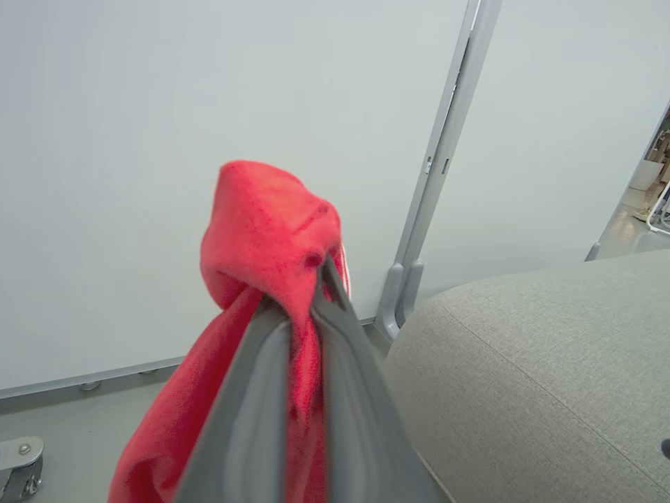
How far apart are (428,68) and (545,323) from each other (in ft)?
1.539

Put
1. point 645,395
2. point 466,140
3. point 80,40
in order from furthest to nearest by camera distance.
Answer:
1. point 466,140
2. point 645,395
3. point 80,40

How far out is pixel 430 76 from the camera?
0.644m

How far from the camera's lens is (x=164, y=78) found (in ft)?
1.352

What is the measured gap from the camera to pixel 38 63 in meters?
0.335

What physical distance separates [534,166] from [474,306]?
0.591 meters

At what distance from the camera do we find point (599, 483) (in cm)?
35.3

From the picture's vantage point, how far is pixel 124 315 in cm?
53.5

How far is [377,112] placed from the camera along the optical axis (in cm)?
61.8

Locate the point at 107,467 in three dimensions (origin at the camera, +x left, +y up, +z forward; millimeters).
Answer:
(358, -344, 499)

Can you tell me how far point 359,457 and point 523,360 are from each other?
1.523 feet

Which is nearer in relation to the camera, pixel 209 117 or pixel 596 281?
pixel 209 117

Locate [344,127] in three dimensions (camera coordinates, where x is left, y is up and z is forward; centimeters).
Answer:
(-1.7, 21.8, 59.6)

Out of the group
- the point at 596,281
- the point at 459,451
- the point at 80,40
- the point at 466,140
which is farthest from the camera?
the point at 466,140

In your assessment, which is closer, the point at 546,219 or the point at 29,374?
the point at 29,374

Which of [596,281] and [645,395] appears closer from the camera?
[645,395]

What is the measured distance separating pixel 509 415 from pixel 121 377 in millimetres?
673

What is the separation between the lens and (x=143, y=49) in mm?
384

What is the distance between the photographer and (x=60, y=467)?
48.0 cm

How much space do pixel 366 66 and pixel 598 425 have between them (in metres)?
0.567

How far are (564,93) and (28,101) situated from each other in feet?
3.483

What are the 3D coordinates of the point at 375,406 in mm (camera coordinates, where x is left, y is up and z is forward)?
(-7, -27, 62)

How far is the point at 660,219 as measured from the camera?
10.113 feet
